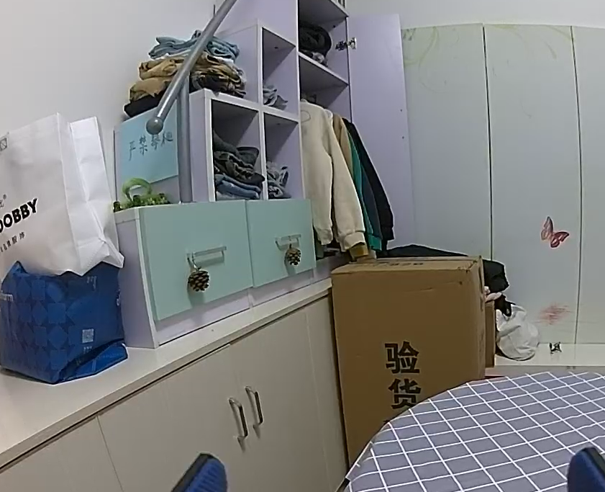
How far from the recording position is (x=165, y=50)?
124.0 centimetres

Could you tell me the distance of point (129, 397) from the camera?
684 mm

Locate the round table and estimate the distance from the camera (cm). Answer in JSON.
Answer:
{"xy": [499, 464], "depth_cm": 42.6}

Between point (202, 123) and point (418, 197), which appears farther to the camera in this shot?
point (418, 197)

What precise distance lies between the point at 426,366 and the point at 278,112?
940 millimetres

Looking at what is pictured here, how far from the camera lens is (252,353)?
102.6cm

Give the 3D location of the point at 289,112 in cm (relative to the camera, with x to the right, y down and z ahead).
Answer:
(-6.0, -47.6, 153.9)

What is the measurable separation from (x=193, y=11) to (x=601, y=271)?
1.981 metres

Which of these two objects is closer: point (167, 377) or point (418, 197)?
point (167, 377)

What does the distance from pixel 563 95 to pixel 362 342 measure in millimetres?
1385

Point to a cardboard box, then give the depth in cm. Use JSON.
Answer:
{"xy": [412, 336], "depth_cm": 128.0}

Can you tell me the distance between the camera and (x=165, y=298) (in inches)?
36.82

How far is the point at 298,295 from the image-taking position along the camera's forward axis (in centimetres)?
132.6

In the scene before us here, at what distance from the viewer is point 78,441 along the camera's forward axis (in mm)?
575

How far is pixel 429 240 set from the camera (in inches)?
76.29

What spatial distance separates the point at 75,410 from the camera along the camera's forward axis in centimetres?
58.7

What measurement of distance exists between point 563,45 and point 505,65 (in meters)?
0.297

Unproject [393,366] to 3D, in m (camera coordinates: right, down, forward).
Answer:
(0.280, 0.370, 1.313)

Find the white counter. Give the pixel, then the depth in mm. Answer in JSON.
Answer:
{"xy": [52, 385], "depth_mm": 725}

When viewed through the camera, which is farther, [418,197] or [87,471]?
[418,197]
